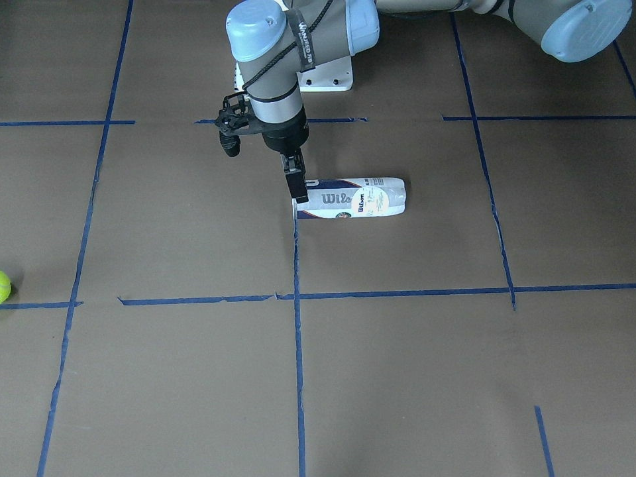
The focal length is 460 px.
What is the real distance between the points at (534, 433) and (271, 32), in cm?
72.8
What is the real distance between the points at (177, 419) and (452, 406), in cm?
45.5
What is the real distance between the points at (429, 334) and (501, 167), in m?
0.402
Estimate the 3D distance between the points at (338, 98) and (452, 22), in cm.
37.9
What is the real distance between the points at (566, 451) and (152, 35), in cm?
119.5
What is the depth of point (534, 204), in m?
0.937
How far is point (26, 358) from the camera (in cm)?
77.3
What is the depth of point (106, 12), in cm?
109.6
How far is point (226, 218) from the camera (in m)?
0.887
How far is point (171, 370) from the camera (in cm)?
77.6
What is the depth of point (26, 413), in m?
0.730
